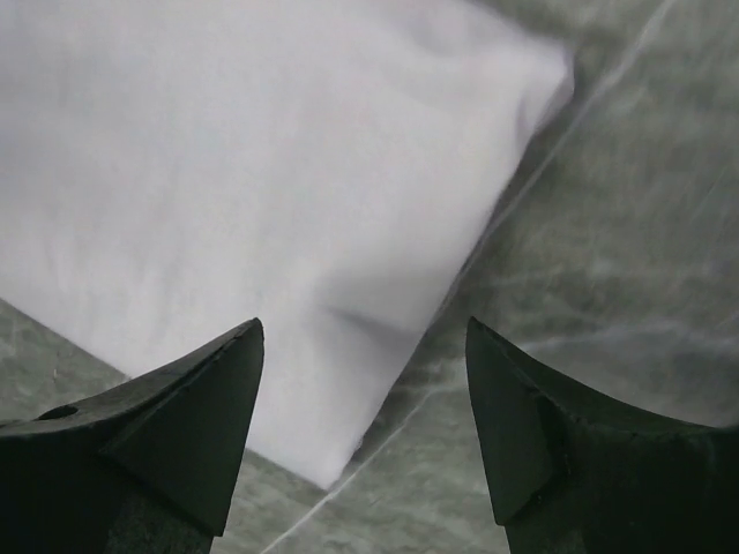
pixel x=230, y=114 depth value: 18.2cm.
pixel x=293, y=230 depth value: 17.9cm.
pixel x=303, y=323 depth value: 18.1cm.
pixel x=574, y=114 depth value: 16.6cm.
